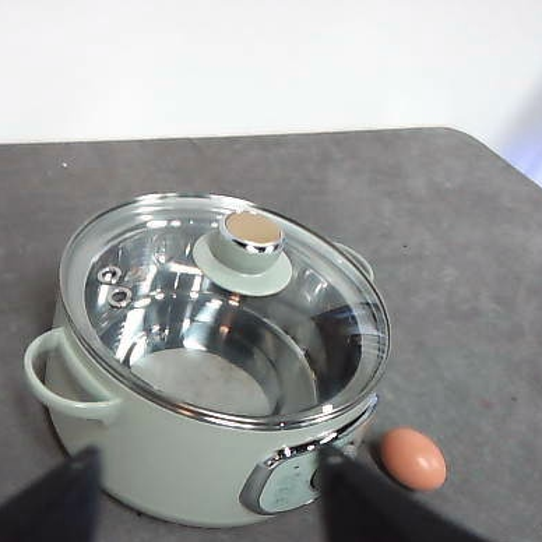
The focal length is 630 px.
1. Say someone nudges the small brown-orange egg at 414,460 straight toward the middle of the picture. Would it slide right or left?
A) right B) left
B) left
2. Should a planner that only sees the right half of the picture be able to grasp the sage-green pot at 169,468?
A) yes B) no
B) no
3. To hold on to the small brown-orange egg at 414,460 with a single half-width crop, which side should I cut away, right or left?
A) right B) left
B) left
